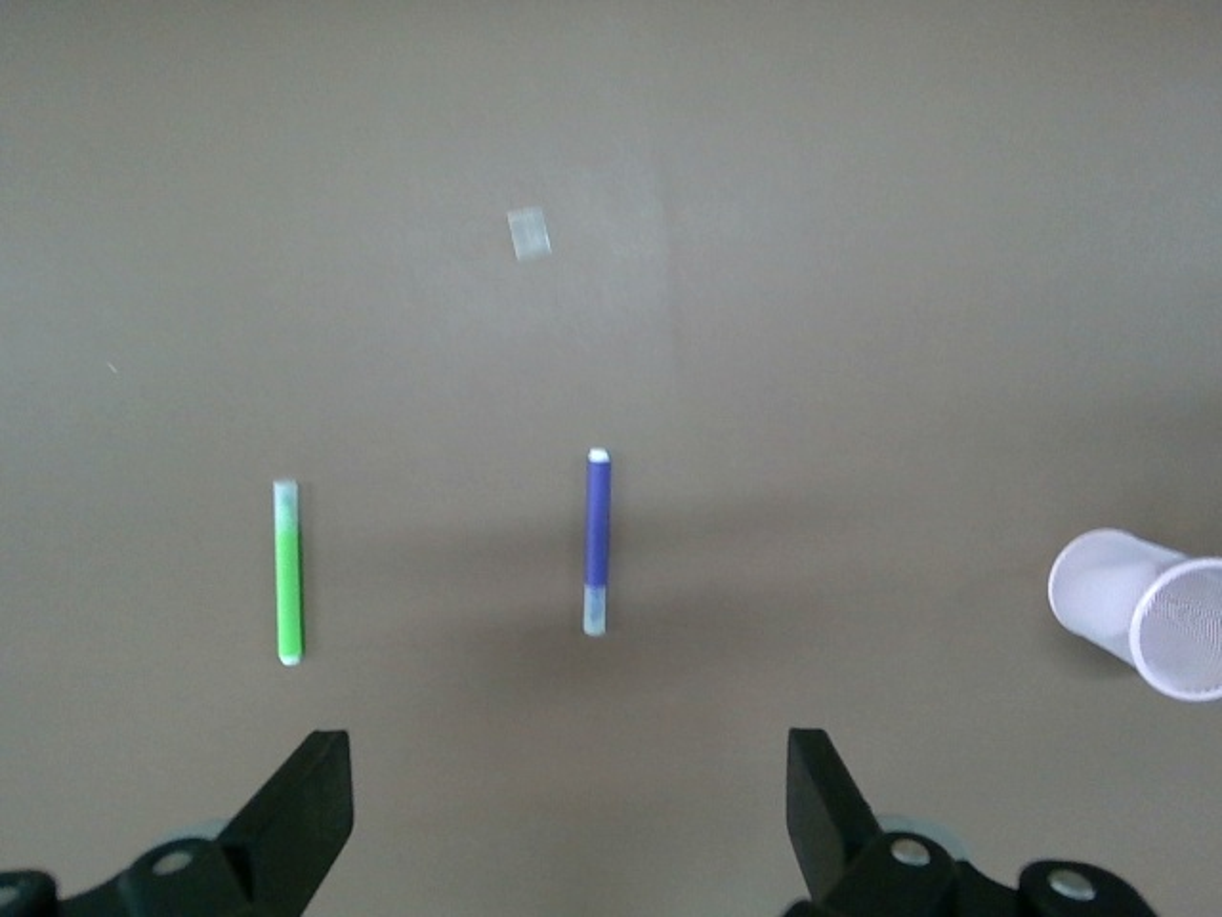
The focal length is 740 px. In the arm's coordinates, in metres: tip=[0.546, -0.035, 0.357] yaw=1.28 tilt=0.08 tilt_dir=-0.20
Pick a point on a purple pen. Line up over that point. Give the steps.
Purple pen: at (600, 459)
Going straight down, the gripper lands at: (598, 471)
Error right in the image ≈ 0.002 m
Error up in the image ≈ 0.009 m
Image right, in the arm's axes = (cos(yaw), sin(yaw)) = (cos(1.28), sin(1.28)) = (0.287, 0.958)
Image up, in the arm's axes = (-sin(yaw), cos(yaw)) = (-0.958, 0.287)
Move = error right × image right + error up × image up = 0.002 × (0.287, 0.958) + 0.009 × (-0.958, 0.287) = (-0.008, 0.004) m
Goal = tip + move = (0.546, -0.035) + (-0.008, 0.004) = (0.538, -0.031) m
Distance to move = √((-0.008)² + 0.004²) = 0.009 m
Lined up already (within 0.02 m)? 0.009 < 0.02, so yes
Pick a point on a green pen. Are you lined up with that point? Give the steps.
Green pen: at (281, 488)
Going straight down, the gripper lands at: (598, 471)
Error right in the image ≈ -0.224 m
Error up in the image ≈ -0.006 m
Image right, in the arm's axes = (cos(yaw), sin(yaw)) = (cos(1.28), sin(1.28)) = (0.287, 0.958)
Image up, in the arm's axes = (-sin(yaw), cos(yaw)) = (-0.958, 0.287)
Move = error right × image right + error up × image up = -0.224 × (0.287, 0.958) + (-0.006) × (-0.958, 0.287) = (-0.059, -0.216) m
Goal = tip + move = (0.546, -0.035) + (-0.059, -0.216) = (0.487, -0.251) m
Distance to move = √((-0.059)² + (-0.216)²) = 0.224 m
Lined up (within 0.02 m)? 0.224 ≥ 0.02, so no
